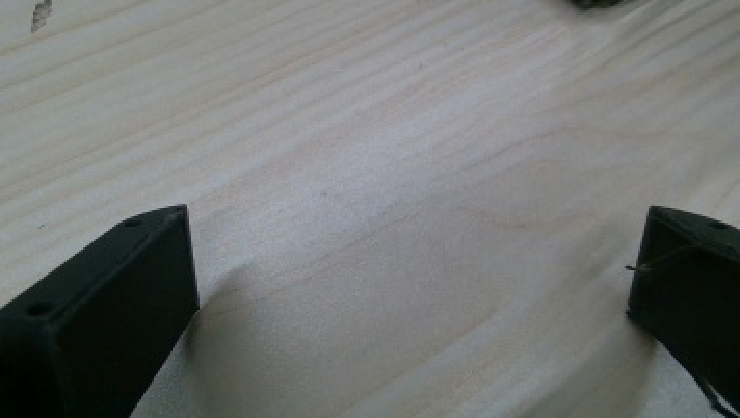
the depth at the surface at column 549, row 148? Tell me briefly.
The surface at column 549, row 148 sits about 115 mm away.
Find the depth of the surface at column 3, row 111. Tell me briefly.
130 mm, roughly.
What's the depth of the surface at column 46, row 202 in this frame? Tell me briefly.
I'd say 116 mm.
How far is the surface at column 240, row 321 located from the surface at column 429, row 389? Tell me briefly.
Just about 43 mm.
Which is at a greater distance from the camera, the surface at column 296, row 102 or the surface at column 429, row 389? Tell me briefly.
Looks like the surface at column 296, row 102.
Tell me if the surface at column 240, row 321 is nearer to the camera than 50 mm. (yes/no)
No.
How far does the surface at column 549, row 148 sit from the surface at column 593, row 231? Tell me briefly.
That's roughly 24 mm.
